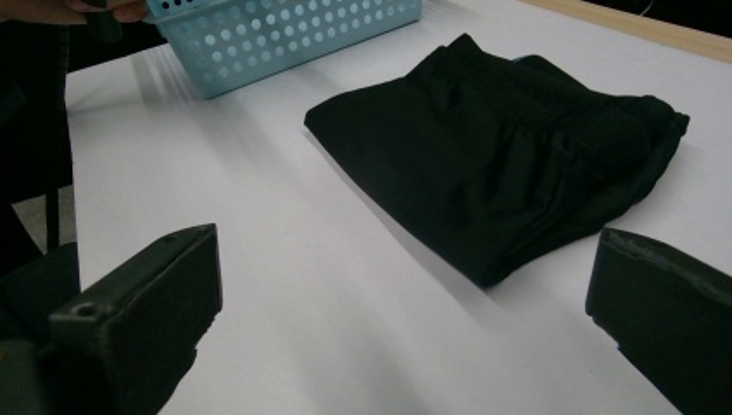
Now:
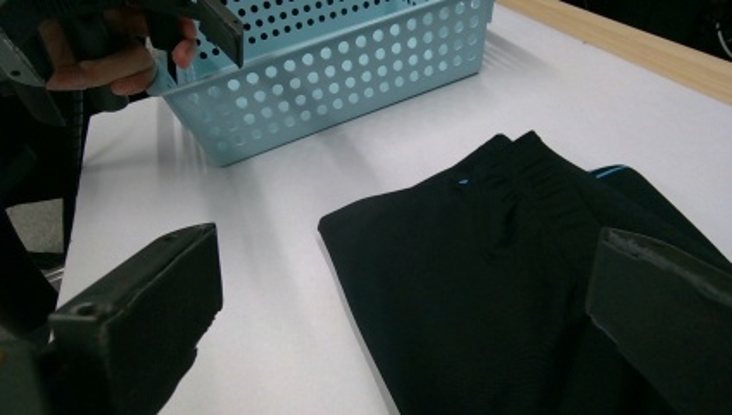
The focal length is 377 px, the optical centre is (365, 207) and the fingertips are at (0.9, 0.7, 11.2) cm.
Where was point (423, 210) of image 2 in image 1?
[388, 96]
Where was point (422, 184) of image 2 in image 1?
[384, 83]
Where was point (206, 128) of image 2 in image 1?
[194, 58]
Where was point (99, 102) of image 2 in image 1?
[98, 30]
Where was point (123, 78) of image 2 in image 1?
[123, 6]
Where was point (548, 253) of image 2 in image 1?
[483, 108]
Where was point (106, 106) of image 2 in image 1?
[103, 35]
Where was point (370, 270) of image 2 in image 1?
[351, 136]
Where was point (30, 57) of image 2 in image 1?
out of view
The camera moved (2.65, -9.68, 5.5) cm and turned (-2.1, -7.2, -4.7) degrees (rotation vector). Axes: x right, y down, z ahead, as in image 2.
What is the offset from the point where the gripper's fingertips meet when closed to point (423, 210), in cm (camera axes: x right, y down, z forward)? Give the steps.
In image 1: (388, 96)
Lens distortion: small
With the camera's turn undone = (388, 96) rotated by (2.1, 7.2, 4.7) degrees = (447, 83)
Shift in y = 83 - 210 = -127 px
Pixels from centre = 83 - 207 = -124 px
Depth = (focal length · move down - pixels from centre · move ahead) / shift = (377 · (-9.68) - (-124) · 5.5) / (-127) = (-3649.36 - (-682)) / (-127) = -2967.36 / (-127) = 23.4 cm
Right of the camera = (x - centre x) · depth / focal length = (423 - 365) · 23.4 / 377 = 3.6 cm
Down from the camera = (y - centre y) · depth / focal length = (210 - 207) · 23.4 / 377 = 0.2 cm
Offset = (right, down, depth) - fingertips = (3.6, 0.2, 23.4) - (0.9, 0.7, 11.2) = (2.7, -0.5, 12.2) cm
Between the fingers? no
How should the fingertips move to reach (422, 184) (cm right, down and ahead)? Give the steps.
In image 1: (384, 83)
Lens distortion: small
With the camera's turn undone = (384, 83) rotated by (2.1, 7.2, 4.7) degrees = (444, 69)
Shift in y = 69 - 184 = -115 px
Pixels from centre = 69 - 207 = -138 px
Depth = (focal length · move down - pixels from centre · move ahead) / shift = (377 · (-9.68) - (-138) · 5.5) / (-115) = (-3649.36 - (-759)) / (-115) = -2890.36 / (-115) = 25.1 cm
Right of the camera = (x - centre x) · depth / focal length = (422 - 365) · 25.1 / 377 = 3.8 cm
Down from the camera = (y - centre y) · depth / focal length = (184 - 207) · 25.1 / 377 = -1.5 cm
Offset = (right, down, depth) - fingertips = (3.8, -1.5, 25.1) - (0.9, 0.7, 11.2) = (2.9, -2.2, 13.9) cm
Between the fingers? no
